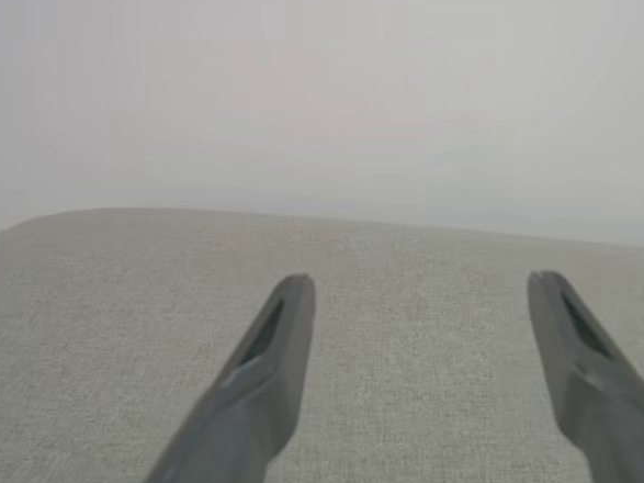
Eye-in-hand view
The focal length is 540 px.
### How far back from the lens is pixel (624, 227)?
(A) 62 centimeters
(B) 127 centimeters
A

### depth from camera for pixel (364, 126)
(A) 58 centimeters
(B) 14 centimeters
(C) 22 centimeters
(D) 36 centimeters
A

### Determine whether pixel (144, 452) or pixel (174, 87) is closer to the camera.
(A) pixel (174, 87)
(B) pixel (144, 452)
B

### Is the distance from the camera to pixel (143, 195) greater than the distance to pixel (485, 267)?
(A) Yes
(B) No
A

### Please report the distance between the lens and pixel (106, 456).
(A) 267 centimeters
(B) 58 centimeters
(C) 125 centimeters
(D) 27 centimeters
D

